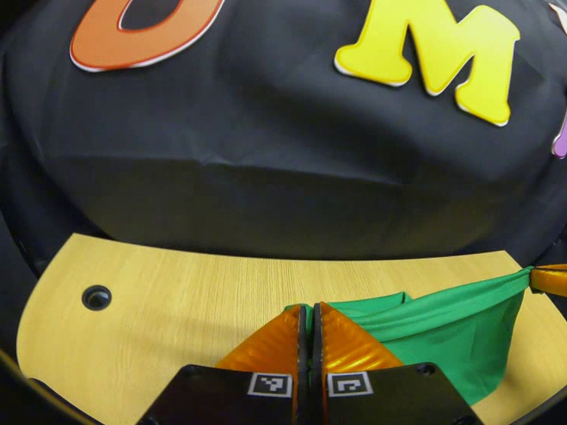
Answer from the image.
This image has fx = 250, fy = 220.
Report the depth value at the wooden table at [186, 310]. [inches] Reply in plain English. The wooden table at [186, 310] has a depth from the camera of 11.0 in.
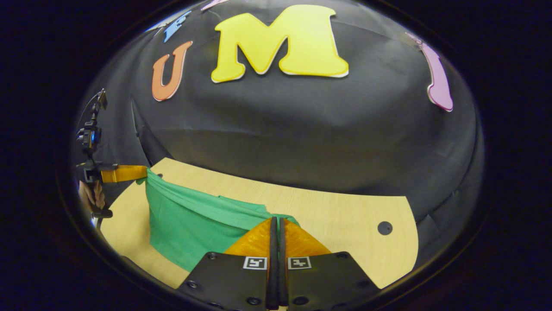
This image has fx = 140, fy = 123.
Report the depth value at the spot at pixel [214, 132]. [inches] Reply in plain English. The spot at pixel [214, 132] has a depth from the camera of 15.7 in.
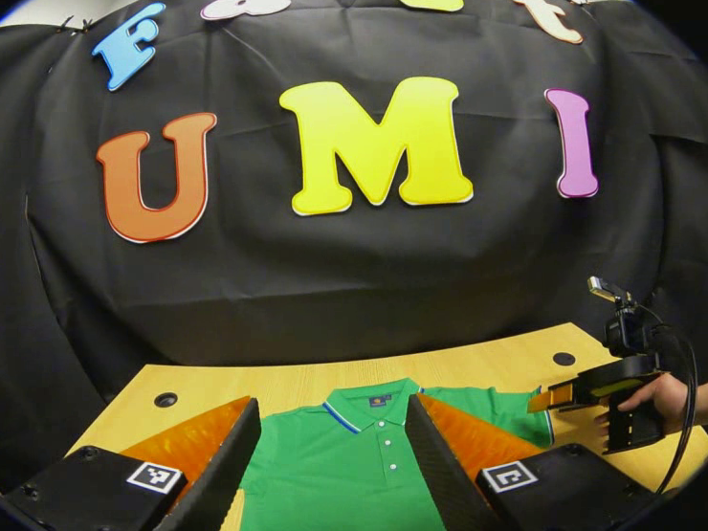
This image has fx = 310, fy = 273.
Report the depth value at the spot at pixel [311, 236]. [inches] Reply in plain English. The spot at pixel [311, 236] has a depth from the camera of 21.1 in.
